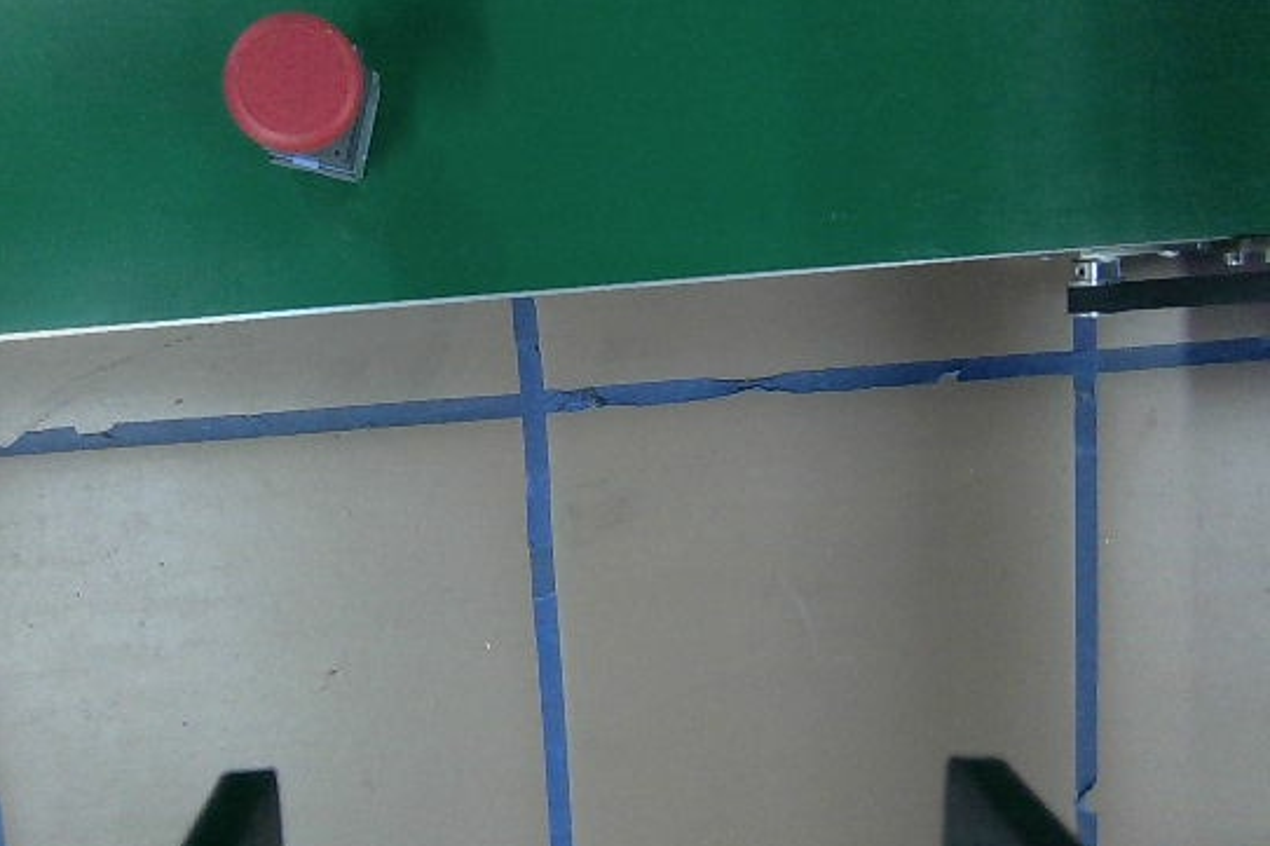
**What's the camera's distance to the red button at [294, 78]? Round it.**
31 cm.

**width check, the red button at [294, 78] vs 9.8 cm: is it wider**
No.

